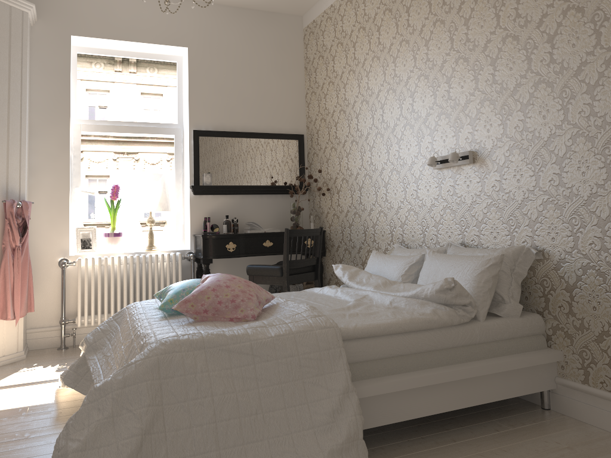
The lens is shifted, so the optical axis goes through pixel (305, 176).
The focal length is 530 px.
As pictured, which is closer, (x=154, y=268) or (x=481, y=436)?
(x=481, y=436)

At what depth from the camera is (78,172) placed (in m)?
4.45

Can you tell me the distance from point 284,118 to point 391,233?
179 centimetres

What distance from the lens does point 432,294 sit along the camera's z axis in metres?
2.36

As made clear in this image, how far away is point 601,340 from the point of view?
7.27 ft

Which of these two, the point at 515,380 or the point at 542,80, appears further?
the point at 542,80

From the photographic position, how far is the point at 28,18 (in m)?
4.01

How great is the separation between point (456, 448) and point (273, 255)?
2922mm

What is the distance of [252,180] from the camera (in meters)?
4.80

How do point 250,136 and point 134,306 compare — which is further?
point 250,136

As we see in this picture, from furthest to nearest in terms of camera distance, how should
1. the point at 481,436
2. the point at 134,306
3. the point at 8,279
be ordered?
the point at 8,279
the point at 134,306
the point at 481,436

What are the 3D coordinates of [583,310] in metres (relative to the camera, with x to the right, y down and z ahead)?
(1.21, 0.59, 2.30)

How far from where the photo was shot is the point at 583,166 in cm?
230

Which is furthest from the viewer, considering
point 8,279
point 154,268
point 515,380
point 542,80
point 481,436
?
point 154,268

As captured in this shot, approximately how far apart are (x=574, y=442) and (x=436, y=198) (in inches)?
58.9

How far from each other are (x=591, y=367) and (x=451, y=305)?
0.63 meters

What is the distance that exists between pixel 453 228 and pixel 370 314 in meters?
1.02

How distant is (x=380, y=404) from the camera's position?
6.68ft

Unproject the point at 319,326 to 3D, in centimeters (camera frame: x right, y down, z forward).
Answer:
(5, 57, 198)

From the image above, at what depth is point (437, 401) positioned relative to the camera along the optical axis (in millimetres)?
2144

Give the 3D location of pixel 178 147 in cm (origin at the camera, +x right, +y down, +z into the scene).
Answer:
(-116, -26, 480)

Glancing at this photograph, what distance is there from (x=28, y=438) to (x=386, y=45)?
10.2ft

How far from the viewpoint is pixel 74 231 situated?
4.40 metres
